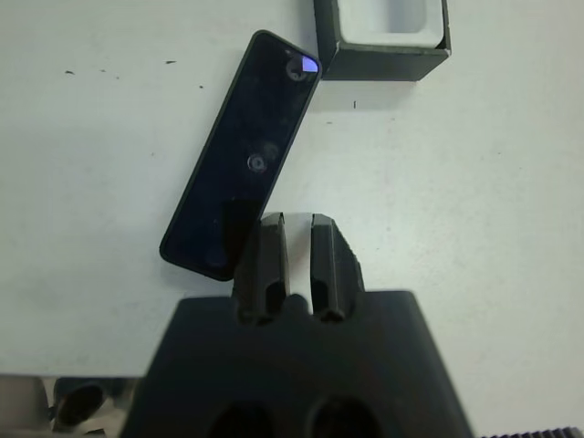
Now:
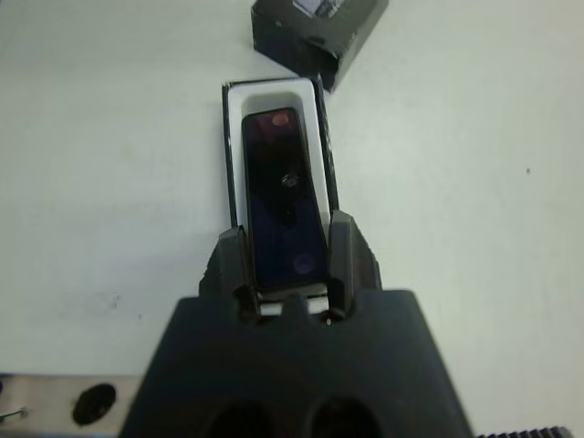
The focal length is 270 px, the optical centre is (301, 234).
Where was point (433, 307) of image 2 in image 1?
[505, 115]
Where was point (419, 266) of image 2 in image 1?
[495, 71]
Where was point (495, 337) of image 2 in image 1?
[554, 150]
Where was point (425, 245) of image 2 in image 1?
[502, 49]
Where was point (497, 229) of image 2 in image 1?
[563, 48]
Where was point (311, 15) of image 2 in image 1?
out of view
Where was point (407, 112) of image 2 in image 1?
out of view
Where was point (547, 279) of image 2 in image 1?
out of view
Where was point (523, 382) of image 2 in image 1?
[571, 195]
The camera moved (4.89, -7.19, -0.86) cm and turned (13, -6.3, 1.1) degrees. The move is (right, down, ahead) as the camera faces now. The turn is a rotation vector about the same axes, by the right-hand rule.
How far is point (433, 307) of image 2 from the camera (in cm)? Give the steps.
Match in image 1: (505, 115)
Lens distortion: small
With the camera's turn undone = (505, 115) rotated by (-13, 6.3, -1.1) degrees = (536, 171)
Disparity in y = 171 − 307 = -136 px
Pixels from centre = 171 − 234 = -63 px
Depth = (focal length × move down − pixels from centre × move ahead) / disparity = (270 × (-7.19) − (-63) × (-0.86)) / (-136) = (-1941.3 − 54.18) / (-136) = -1995.48 / (-136) = 14.7 cm
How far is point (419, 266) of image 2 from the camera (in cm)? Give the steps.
Match in image 1: (495, 71)
Lens distortion: small
With the camera's turn undone = (495, 71) rotated by (-13, 6.3, -1.1) degrees = (517, 132)
Disparity in y = 132 − 266 = -134 px
Pixels from centre = 132 − 234 = -102 px
Depth = (focal length × move down − pixels from centre × move ahead) / disparity = (270 × (-7.19) − (-102) × (-0.86)) / (-134) = (-1941.3 − 87.72) / (-134) = -2029.02 / (-134) = 15.1 cm
